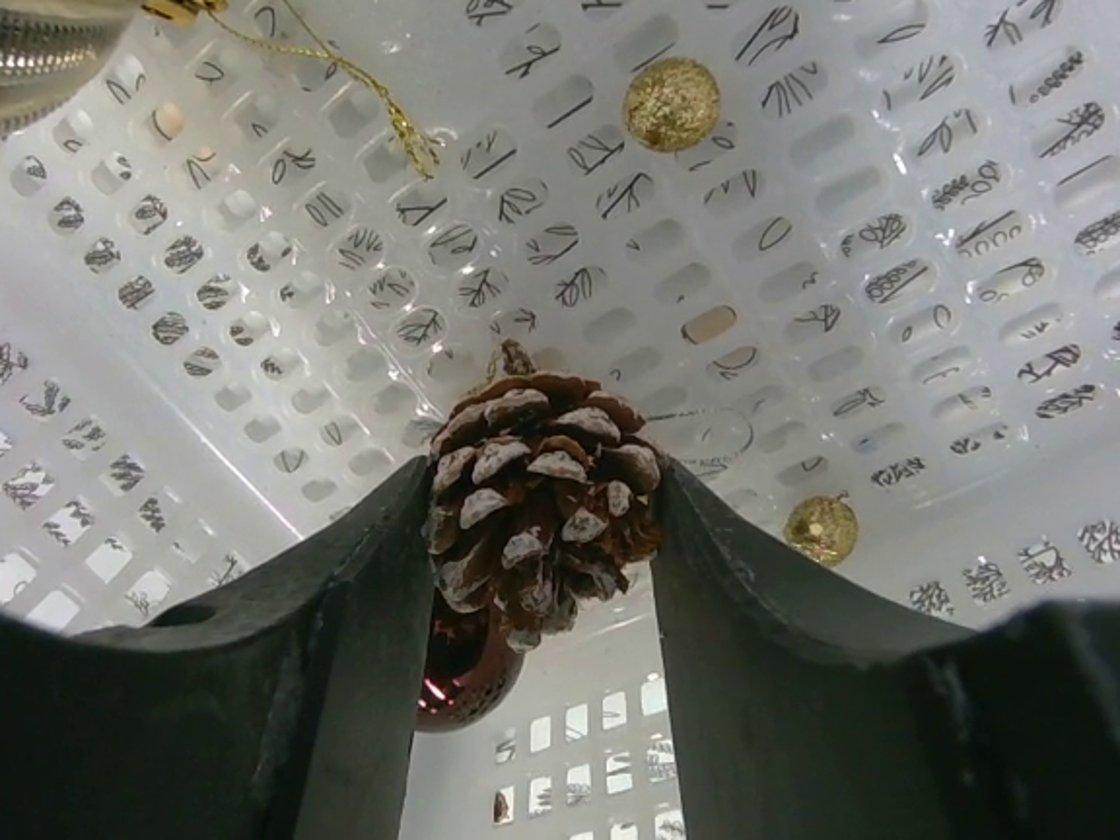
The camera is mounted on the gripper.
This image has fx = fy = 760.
From where the picture was taken, the gold glitter bauble at pixel column 671, row 105 is about 12.4 centimetres away.
The gold glitter bauble at pixel column 671, row 105 has a width of 1.5 centimetres.
The real width of the frosted pine cone is roughly 3.9 centimetres.
In the comparison between the basket and the frosted pine cone, the closer to the camera is the frosted pine cone.
